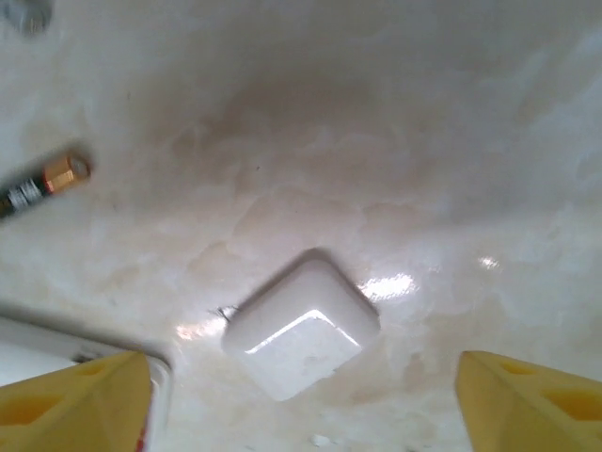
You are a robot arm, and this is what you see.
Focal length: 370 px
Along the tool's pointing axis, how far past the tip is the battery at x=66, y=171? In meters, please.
0.05 meters
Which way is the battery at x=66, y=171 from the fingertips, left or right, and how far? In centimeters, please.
left 8 centimeters
